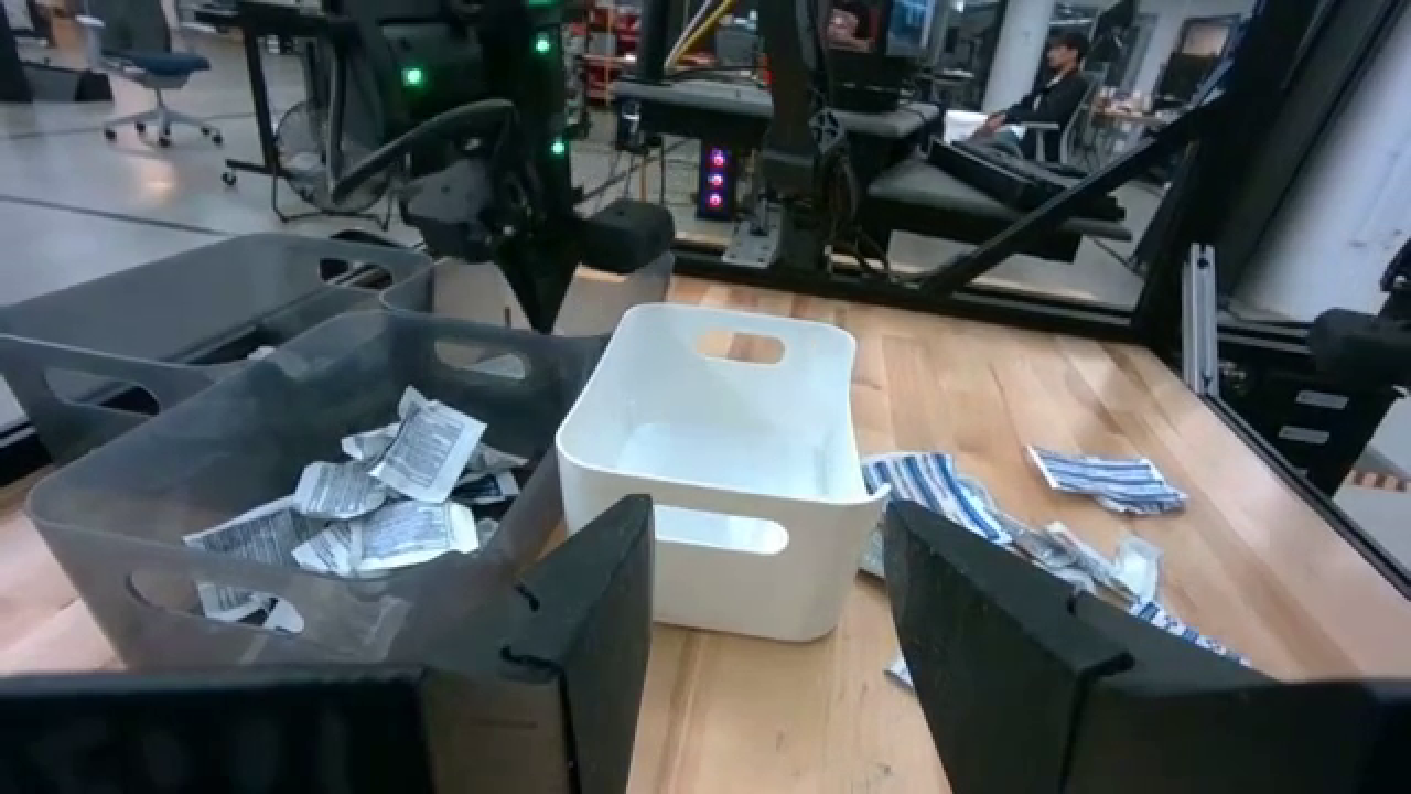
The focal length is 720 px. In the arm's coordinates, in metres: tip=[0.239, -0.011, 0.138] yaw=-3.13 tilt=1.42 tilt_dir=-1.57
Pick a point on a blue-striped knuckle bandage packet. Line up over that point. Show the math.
Blue-striped knuckle bandage packet: pixel (1125, 481)
Where the gripper would land: below the picture
Error right in the picture ≈ 0.277 m
Error up in the picture ≈ 0.300 m
Picture right, in the arm's axes = (cos(yaw), sin(yaw)) = (cos(-3.13), sin(-3.13)) = (-1.000, -0.012)
Picture up, in the arm's axes = (-sin(yaw), cos(yaw)) = (0.012, -1.000)
Move = error right × picture right + error up × picture up = 0.277 × (-1.000, -0.012) + 0.300 × (0.012, -1.000) = (-0.273, -0.303) m
New position = tip + move = (0.239, -0.011) + (-0.273, -0.303) = (-0.034, -0.314) m
Length of the move = √((-0.273)² + (-0.303)²) = 0.408 m
Already lined up (within 0.02 m)? 0.408 ≥ 0.02, so no
